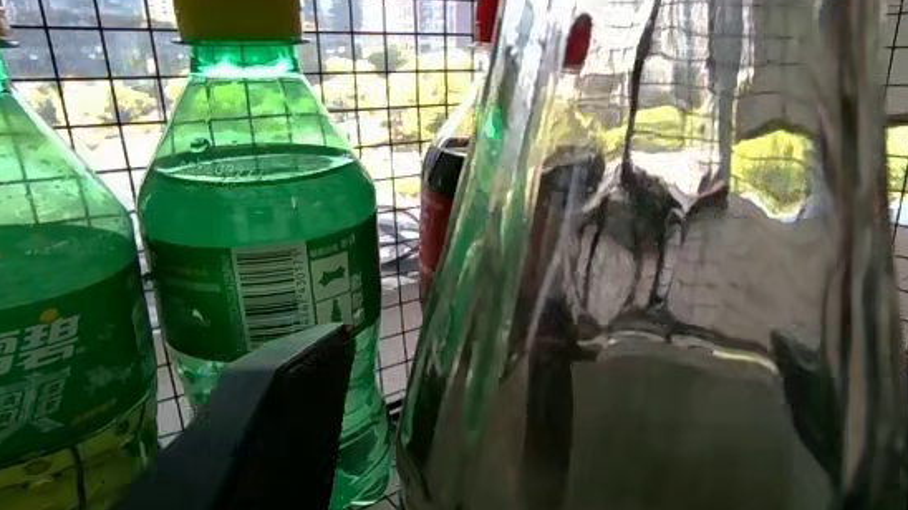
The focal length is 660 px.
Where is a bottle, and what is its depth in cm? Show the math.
Position in the image: (257, 202)
Edges: (151, 261), (376, 248)
Size in the image = √((376 - 151)² + (261 - 248)²) = 225 px
True size ≈ 5.6 cm
Distance from the camera = focal length · true size / size in the image = 660 · 5.6 / 225 = 16.4 cm
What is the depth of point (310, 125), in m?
0.172
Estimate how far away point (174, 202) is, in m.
0.156
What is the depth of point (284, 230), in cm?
16.0
